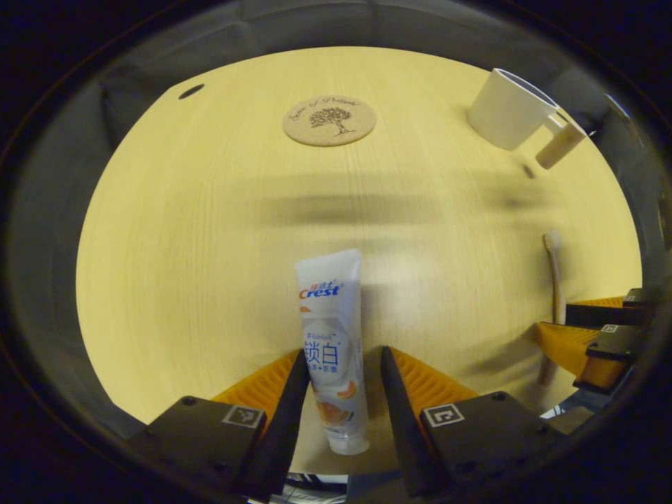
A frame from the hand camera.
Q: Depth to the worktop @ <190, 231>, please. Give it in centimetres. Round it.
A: Around 18 centimetres.
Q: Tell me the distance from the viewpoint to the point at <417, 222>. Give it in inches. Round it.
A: It's 7 inches away.
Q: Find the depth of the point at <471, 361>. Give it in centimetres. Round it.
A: 14 centimetres or so.
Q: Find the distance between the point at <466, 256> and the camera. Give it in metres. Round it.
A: 0.16 metres or so.
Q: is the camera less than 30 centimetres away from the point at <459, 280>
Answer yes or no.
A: yes
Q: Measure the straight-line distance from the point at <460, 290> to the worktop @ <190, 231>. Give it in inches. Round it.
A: It's about 10 inches.
